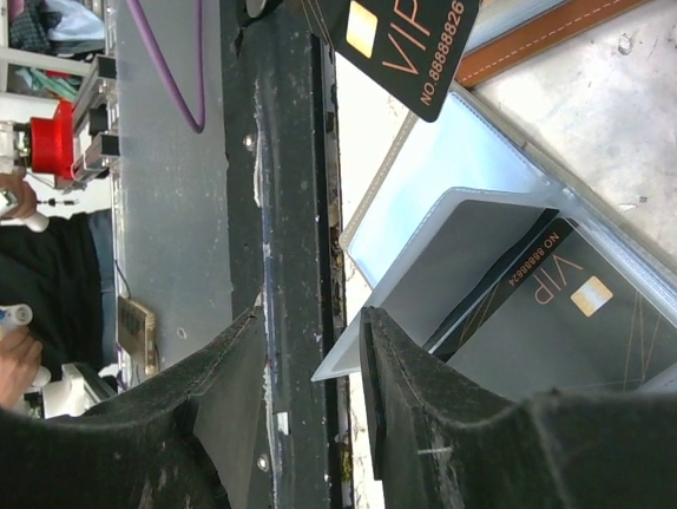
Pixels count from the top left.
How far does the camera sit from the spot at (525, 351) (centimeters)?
16.3 cm
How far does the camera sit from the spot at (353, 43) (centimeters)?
11.2 cm
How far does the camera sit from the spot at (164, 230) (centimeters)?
53.1 cm
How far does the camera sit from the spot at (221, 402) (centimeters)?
9.2 cm
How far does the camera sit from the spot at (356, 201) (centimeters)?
25.4 cm
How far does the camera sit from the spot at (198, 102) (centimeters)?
42.0 cm
